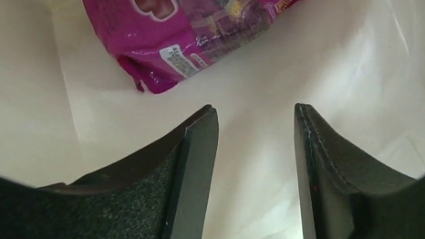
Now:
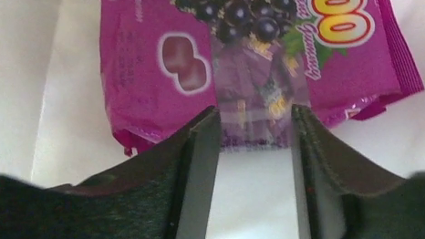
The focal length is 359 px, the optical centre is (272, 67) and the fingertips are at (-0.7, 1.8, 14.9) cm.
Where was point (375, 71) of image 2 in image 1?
out of view
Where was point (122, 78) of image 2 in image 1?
[111, 26]
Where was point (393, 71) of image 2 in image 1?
out of view
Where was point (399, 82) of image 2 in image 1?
out of view
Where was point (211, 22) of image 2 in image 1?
out of view
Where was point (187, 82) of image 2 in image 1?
[160, 14]
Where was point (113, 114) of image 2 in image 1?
[113, 48]
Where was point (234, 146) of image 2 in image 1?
[211, 42]
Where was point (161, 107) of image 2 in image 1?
[147, 34]
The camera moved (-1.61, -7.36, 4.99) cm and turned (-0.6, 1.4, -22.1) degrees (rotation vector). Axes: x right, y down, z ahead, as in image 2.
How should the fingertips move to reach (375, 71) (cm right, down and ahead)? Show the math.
In image 1: out of view, so can't triangulate
Estimated depth ~ 18.3 cm
Right of the camera = (x - centre x) * depth / focal length = (375 - 272) * 18.3 / 359 = 5.3 cm
Down from the camera = (y - centre y) * depth / focal length = (71 - 67) * 18.3 / 359 = 0.2 cm
From the fingertips = (right, down, depth) - fingertips = (5.3, 0.2, 18.3) - (-0.7, 1.8, 14.9) = (6.0, -1.6, 3.4) cm
Between the fingers? no
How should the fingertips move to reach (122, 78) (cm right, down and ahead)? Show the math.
In image 1: (111, 26)
Lens distortion: small
Corrected for the turn = (111, 26) rotated by (0.6, -1.4, 22.1) degrees = (129, -38)
Disparity in y = -38 - 78 = -116 px
Pixels from centre = -38 - 67 = -105 px
Depth = (focal length * move down - pixels from centre * move ahead) / disparity = (359 * (-7.36) - (-105) * 4.99) / (-116) = (-2642.24 - (-523.95)) / (-116) = -2118.29 / (-116) = 18.3 cm
Right of the camera = (x - centre x) * depth / focal length = (122 - 272) * 18.3 / 359 = -7.6 cm
Down from the camera = (y - centre y) * depth / focal length = (78 - 67) * 18.3 / 359 = 0.6 cm
From the fingertips = (right, down, depth) - fingertips = (-7.6, 0.6, 18.3) - (-0.7, 1.8, 14.9) = (-6.9, -1.2, 3.4) cm
Between the fingers? no
